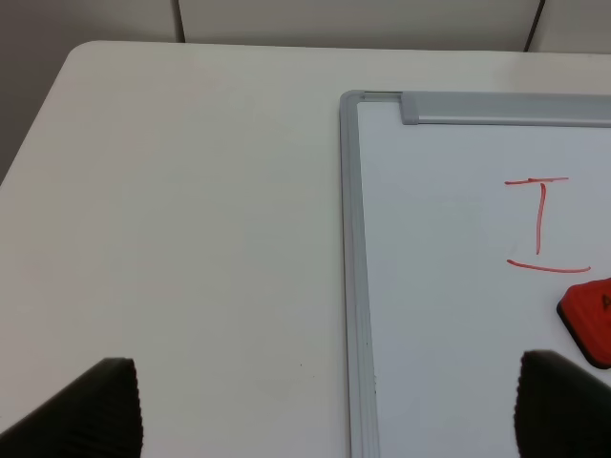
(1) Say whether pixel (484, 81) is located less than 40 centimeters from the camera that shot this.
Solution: No.
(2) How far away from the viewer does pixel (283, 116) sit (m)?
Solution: 0.544 meters.
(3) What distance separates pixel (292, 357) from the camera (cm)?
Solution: 38.3 centimeters.
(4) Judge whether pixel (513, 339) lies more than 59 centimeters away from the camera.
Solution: No.
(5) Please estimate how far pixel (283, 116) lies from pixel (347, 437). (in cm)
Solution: 30.4 centimeters.
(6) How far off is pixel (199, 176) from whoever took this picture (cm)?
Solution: 49.1 centimeters.
